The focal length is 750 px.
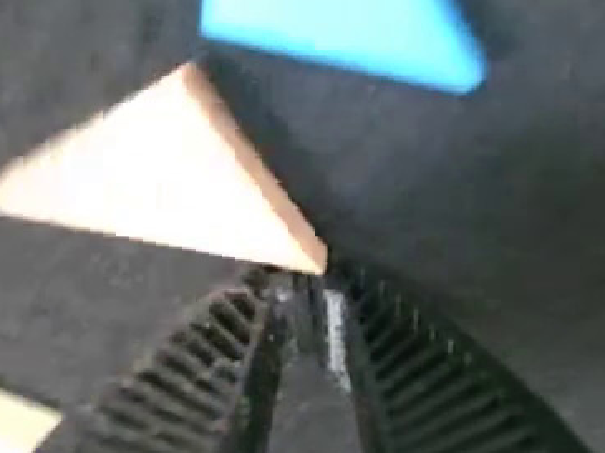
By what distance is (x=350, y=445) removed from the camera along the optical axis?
145mm

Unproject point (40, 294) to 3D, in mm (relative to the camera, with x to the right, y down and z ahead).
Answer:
(-44, 11, 133)

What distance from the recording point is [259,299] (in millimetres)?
115

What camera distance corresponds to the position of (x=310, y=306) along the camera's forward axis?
125mm

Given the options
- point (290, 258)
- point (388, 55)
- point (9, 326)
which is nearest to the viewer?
point (388, 55)

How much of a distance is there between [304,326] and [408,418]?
3.6 centimetres

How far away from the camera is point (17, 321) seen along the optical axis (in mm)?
137

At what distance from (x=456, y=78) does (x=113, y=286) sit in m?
0.069

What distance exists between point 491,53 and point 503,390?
0.144 feet

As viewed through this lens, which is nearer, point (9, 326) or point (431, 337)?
point (431, 337)

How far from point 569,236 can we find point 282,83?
0.050 metres

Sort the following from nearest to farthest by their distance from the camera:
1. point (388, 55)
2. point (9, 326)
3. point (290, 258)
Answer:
point (388, 55) < point (290, 258) < point (9, 326)

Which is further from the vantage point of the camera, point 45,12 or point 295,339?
point 295,339

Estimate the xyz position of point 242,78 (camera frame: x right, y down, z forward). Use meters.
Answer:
(-0.008, -0.021, 0.105)

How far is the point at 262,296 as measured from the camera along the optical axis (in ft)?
0.381

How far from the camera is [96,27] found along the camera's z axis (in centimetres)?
10.3

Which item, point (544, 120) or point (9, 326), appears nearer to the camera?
point (544, 120)

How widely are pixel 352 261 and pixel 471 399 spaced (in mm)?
32

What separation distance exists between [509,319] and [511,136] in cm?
3.4

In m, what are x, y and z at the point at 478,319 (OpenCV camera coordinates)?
(0.029, 0.015, 0.125)

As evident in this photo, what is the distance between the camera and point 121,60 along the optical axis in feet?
0.347

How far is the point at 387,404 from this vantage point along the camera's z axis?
9.6 centimetres

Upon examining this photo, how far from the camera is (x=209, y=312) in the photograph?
0.368 feet
